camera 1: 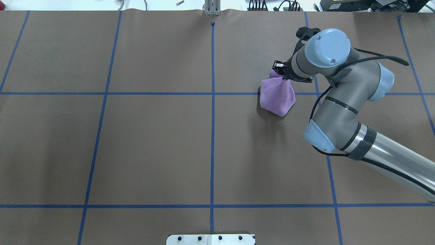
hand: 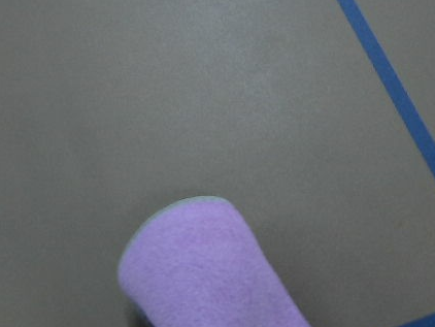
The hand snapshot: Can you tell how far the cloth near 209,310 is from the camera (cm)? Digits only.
19
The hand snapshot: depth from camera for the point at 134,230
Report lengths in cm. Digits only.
28
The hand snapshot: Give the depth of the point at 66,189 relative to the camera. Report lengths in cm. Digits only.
29
